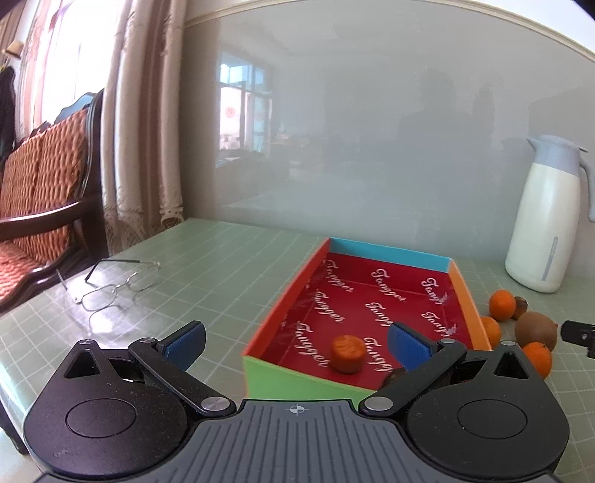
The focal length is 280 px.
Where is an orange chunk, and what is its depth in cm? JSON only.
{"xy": [348, 353], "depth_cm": 20.8}
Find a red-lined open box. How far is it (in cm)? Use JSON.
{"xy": [461, 282], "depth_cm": 25.5}
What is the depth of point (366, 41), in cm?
40.8
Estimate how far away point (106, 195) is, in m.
0.53
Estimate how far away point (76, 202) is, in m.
0.53
